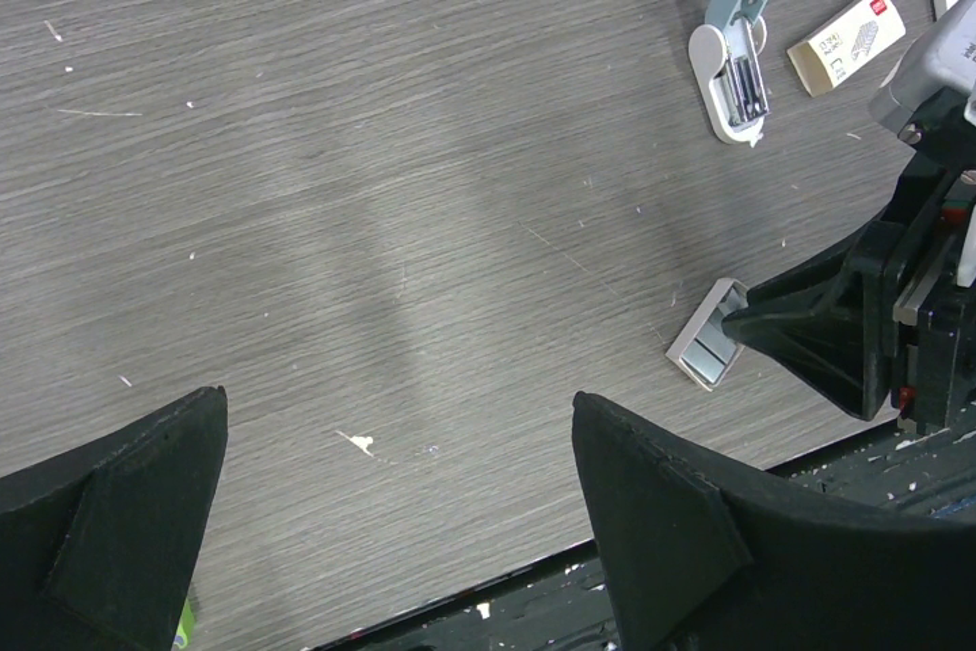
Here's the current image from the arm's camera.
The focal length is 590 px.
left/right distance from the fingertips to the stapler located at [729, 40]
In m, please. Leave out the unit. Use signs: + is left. -0.170
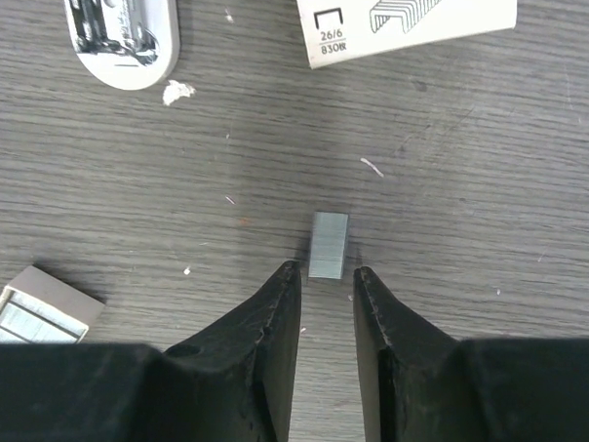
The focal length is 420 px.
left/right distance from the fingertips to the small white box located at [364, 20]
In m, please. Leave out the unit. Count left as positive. -0.011
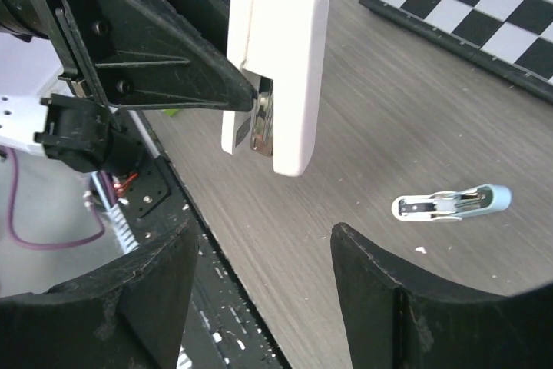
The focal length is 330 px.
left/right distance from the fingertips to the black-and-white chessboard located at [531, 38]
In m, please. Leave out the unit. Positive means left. -0.266
